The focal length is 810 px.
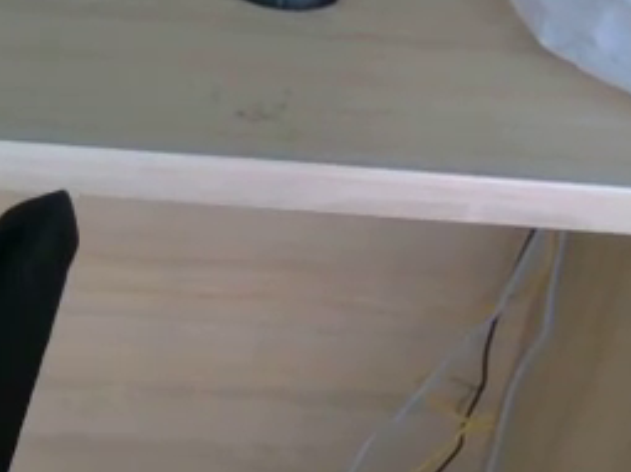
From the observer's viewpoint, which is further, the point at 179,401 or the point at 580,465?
the point at 179,401

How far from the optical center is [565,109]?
0.959 ft

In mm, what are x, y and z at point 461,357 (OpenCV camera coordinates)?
(162, 135, 883)

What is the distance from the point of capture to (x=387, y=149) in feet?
0.85

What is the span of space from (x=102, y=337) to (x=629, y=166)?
717 millimetres

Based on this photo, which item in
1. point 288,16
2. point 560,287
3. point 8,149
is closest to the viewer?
point 8,149

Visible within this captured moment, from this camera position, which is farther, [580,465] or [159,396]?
[159,396]

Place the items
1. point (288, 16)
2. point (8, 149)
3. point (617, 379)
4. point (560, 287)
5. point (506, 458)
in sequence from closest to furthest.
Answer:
1. point (8, 149)
2. point (288, 16)
3. point (617, 379)
4. point (560, 287)
5. point (506, 458)

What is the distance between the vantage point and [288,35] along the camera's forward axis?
32.4cm

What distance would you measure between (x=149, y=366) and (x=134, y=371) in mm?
20

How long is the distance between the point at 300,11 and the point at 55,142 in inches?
5.73

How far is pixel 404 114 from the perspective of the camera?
0.911 ft

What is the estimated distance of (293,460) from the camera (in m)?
1.00

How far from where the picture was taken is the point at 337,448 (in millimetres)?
987

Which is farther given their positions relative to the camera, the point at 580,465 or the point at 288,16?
the point at 580,465

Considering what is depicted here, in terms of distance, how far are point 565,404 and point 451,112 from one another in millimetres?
545

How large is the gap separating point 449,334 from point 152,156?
26.72 inches

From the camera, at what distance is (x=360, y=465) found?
999 mm

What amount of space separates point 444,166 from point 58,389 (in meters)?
0.79

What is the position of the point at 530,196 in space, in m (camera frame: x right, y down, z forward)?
(0.068, -0.012, 0.251)

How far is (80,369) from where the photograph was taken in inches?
35.85

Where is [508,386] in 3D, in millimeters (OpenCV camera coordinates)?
(217, 170, 889)

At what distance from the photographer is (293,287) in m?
0.84
